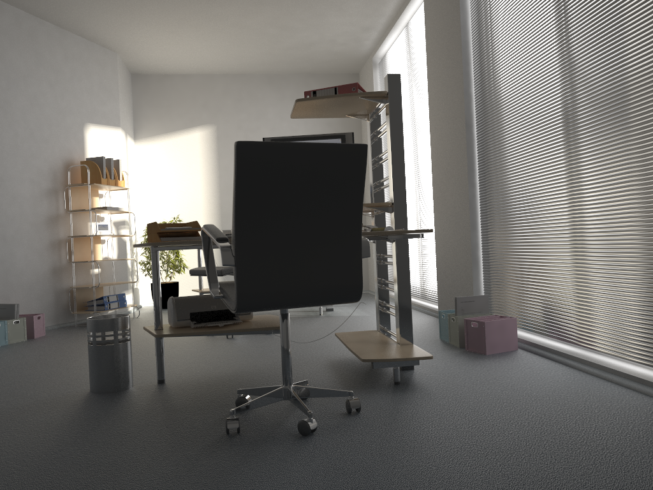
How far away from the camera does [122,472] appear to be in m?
1.78

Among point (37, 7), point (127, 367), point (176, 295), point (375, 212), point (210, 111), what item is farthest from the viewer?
point (210, 111)

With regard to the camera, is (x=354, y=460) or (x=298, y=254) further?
(x=298, y=254)

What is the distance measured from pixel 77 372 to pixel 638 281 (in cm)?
302

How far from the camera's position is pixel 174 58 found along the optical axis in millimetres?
6765

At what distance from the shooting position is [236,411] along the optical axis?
213 centimetres

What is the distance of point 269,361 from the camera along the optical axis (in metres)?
3.39

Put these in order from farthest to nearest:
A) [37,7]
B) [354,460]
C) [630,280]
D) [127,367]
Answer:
[37,7] → [127,367] → [630,280] → [354,460]

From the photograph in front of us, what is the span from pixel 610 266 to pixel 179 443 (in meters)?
2.07

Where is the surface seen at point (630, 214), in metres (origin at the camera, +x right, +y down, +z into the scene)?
(1.36, -0.14, 2.52)

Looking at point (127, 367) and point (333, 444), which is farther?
point (127, 367)

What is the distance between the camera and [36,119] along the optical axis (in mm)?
5356

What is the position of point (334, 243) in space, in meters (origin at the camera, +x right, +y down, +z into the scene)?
(0.03, -0.01, 2.10)

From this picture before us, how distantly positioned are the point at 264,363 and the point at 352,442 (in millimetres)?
1446

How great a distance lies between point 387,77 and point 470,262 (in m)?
1.74

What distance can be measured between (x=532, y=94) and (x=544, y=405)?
74.6 inches

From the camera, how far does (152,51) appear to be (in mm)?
6492

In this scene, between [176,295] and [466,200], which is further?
[176,295]

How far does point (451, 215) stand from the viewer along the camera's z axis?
4530 millimetres

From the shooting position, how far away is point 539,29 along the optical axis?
3208mm

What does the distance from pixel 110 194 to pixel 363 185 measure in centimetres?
491

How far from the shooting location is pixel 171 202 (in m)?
7.36

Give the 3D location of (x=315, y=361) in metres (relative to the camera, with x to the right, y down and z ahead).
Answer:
(-0.07, 0.68, 3.32)
